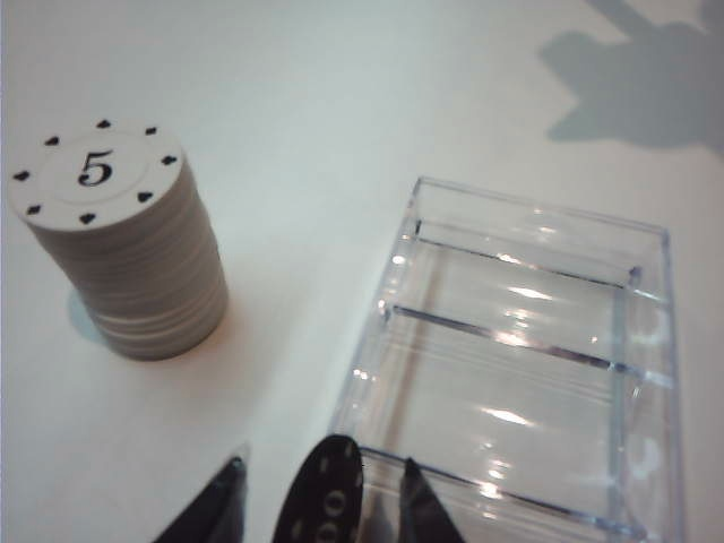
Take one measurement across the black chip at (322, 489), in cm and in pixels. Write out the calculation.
Real size ≈ 1.5 cm
Edge pixels: (291, 487), (362, 493)
Size in pixels = √((362 - 291)² + (493 - 487)²) = 71 px
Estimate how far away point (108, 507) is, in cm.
12.7
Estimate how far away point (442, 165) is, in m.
0.201
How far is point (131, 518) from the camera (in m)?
0.125
